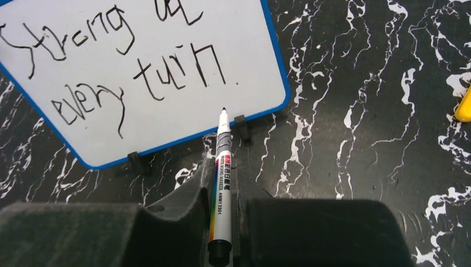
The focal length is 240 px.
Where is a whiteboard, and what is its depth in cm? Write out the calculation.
Position in the image: (130, 69)
Edges: (16, 84), (287, 84)
Span in the image = 287 - 16 = 271 px
True span ~ 31.1 cm
Distance = focal length * true span / span in the image = 240 * 31.1 / 271 = 27.5 cm
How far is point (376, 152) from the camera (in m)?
0.275
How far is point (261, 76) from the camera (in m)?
0.276
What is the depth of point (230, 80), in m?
0.278
